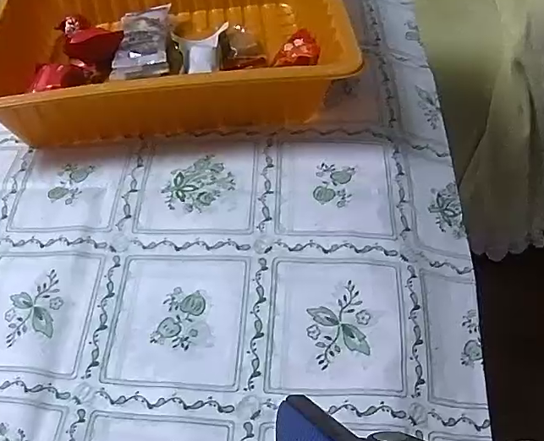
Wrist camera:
camera range to point [475, 220] (mm): 1172
the bench at [134, 212] vs the snacks at [177, 47] closest: bench
farther from viewpoint point [308, 19] vs point [484, 6]: point [484, 6]
